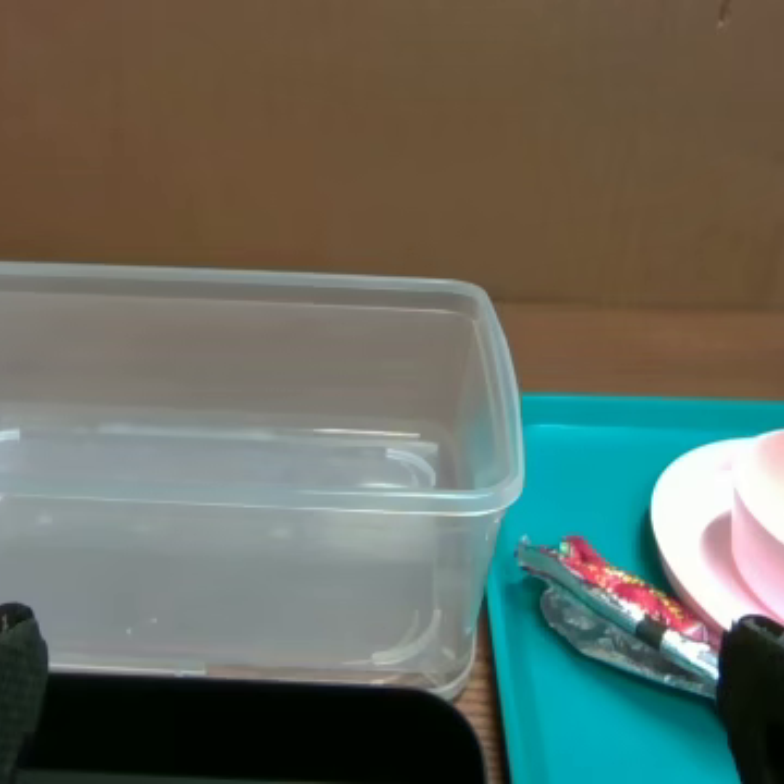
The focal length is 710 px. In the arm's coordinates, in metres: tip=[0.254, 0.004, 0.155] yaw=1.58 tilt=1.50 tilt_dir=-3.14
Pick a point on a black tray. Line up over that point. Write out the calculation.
Black tray: pixel (251, 730)
Where the gripper would land: below the picture
Offset right in the picture ≈ -0.039 m
Offset up in the picture ≈ 0.084 m
Picture right, in the arm's axes = (cos(yaw), sin(yaw)) = (cos(1.58), sin(1.58)) = (-0.009, 1.000)
Picture up, in the arm's axes = (-sin(yaw), cos(yaw)) = (-1.000, -0.009)
Move = offset right · picture right + offset up · picture up = -0.039 · (-0.009, 1.000) + 0.084 · (-1.000, -0.009) = (-0.084, -0.040) m
Target = tip + move = (0.254, 0.004) + (-0.084, -0.040) = (0.170, -0.036) m
Length of the move = √((-0.084)² + (-0.040)²) = 0.093 m
Already lined up (within 0.02 m)? 0.093 ≥ 0.02, so no
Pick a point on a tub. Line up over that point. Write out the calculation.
Tub: pixel (123, 456)
Where the gripper would land: below the picture
Offset right in the picture ≈ -0.144 m
Offset up in the picture ≈ 0.266 m
Picture right, in the arm's axes = (cos(yaw), sin(yaw)) = (cos(1.58), sin(1.58)) = (-0.009, 1.000)
Picture up, in the arm's axes = (-sin(yaw), cos(yaw)) = (-1.000, -0.009)
Move = offset right · picture right + offset up · picture up = -0.144 · (-0.009, 1.000) + 0.266 · (-1.000, -0.009) = (-0.265, -0.146) m
Target = tip + move = (0.254, 0.004) + (-0.265, -0.146) = (-0.011, -0.142) m
Length of the move = √((-0.265)² + (-0.146)²) = 0.303 m
Already lined up (within 0.02 m)? 0.303 ≥ 0.02, so no
